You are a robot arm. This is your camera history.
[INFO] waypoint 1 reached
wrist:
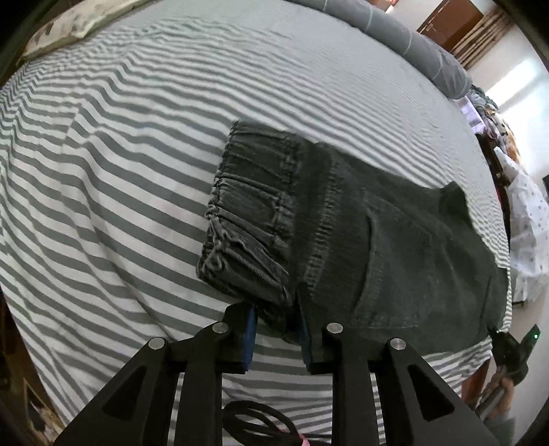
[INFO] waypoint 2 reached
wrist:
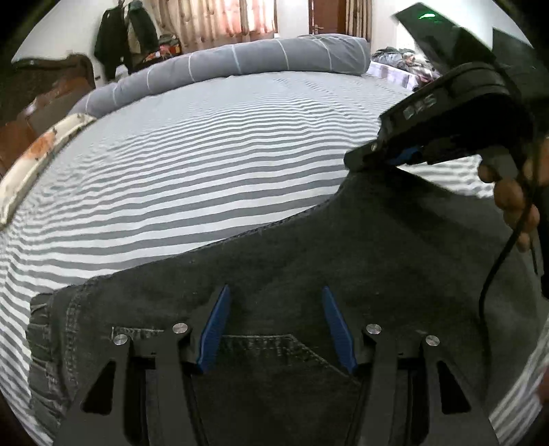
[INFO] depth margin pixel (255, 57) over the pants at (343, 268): 20 in.
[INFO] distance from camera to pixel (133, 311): 4 in.
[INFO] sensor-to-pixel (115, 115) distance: 21 in.
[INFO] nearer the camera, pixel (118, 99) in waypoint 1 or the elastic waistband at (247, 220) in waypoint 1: The elastic waistband at (247, 220) in waypoint 1.
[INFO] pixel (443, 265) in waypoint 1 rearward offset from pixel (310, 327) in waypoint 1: 5 in.
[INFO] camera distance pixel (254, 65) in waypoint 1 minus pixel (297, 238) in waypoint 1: 3 in.
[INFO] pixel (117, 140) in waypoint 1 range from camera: 5 in.
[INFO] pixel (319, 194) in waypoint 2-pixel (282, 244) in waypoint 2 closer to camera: Pixel (282, 244) in waypoint 2.
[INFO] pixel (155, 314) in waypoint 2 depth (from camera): 4 in.
